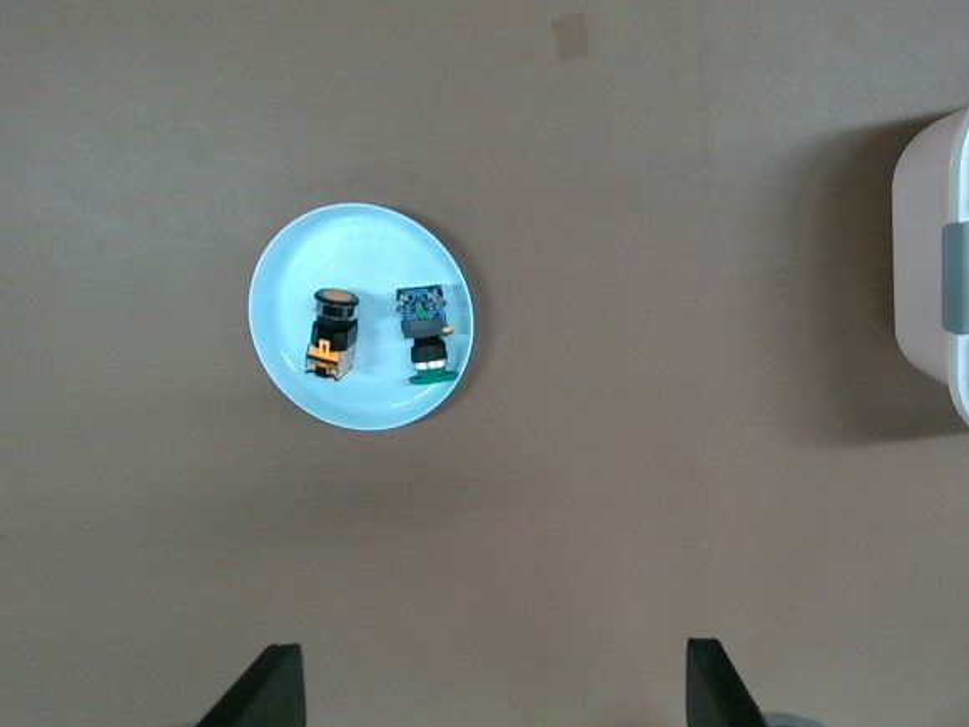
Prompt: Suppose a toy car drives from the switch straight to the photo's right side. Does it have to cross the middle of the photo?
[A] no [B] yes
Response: B

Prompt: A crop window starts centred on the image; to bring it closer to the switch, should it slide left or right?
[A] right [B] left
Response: B

